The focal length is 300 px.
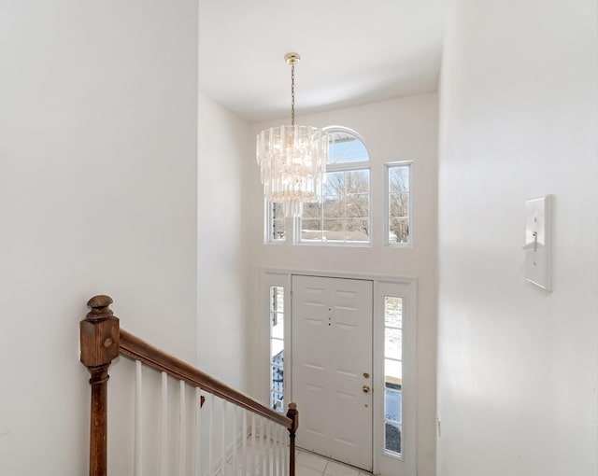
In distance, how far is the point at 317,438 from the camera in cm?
336

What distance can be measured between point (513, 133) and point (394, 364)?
117 inches

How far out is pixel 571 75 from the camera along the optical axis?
38cm

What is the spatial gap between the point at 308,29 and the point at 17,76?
71.8 inches

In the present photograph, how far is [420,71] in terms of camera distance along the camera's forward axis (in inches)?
98.7

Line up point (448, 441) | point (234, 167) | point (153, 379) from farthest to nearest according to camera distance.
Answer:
point (234, 167) > point (448, 441) > point (153, 379)

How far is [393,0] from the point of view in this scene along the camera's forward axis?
5.78 feet

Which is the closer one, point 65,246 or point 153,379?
point 65,246

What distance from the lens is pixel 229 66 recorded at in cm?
247

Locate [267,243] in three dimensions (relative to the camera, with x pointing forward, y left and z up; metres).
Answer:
(3.71, 0.39, -0.06)

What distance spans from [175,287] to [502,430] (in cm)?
107

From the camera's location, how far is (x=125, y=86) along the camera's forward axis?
3.10 feet

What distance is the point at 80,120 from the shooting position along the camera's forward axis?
0.82m

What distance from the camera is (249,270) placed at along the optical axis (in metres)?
3.71

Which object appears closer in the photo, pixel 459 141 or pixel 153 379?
pixel 153 379

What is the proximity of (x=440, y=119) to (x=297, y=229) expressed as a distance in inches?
73.0

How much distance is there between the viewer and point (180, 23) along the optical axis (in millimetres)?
1171

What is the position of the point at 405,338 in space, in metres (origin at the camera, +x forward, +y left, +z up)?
(3.01, -1.07, -1.01)

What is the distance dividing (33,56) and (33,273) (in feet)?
1.71

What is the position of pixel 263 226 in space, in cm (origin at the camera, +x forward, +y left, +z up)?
(368, 43, 14)

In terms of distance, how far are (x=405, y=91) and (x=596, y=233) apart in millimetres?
2991

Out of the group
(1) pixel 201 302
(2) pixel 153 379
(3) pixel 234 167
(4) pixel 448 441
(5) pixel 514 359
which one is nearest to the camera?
(5) pixel 514 359

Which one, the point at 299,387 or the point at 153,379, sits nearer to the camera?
the point at 153,379
